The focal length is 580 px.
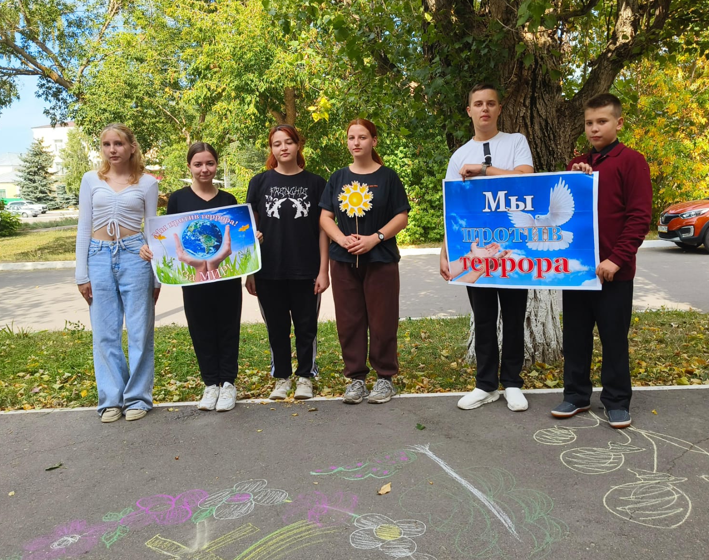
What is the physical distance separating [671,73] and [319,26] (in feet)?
48.7

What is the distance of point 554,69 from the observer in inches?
193

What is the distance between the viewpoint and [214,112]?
881 inches

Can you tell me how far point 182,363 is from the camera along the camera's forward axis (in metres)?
6.22

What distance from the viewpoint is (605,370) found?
13.1 ft

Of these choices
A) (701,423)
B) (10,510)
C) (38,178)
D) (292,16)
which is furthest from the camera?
(38,178)

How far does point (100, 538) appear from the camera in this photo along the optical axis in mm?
2894

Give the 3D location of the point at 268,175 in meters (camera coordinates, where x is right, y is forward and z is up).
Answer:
(-0.68, 4.56, 0.82)

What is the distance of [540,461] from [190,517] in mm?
2007

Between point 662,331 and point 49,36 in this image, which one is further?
point 49,36

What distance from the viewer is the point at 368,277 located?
14.6 ft

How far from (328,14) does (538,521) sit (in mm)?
5061

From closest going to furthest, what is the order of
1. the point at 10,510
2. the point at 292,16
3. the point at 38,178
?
the point at 10,510, the point at 292,16, the point at 38,178

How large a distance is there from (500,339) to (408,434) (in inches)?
75.1

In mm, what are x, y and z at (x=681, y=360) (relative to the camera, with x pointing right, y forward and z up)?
(3197, 5692, -783)

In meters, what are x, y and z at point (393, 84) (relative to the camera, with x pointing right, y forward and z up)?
(0.41, 6.11, 2.06)

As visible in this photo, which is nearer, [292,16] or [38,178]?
[292,16]

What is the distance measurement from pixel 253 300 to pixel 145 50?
1702 centimetres

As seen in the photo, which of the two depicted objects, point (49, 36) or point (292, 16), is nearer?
point (292, 16)

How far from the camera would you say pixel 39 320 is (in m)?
9.49

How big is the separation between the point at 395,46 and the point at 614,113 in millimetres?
2841

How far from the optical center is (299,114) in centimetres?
2175

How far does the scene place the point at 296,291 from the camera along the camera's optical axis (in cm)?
463
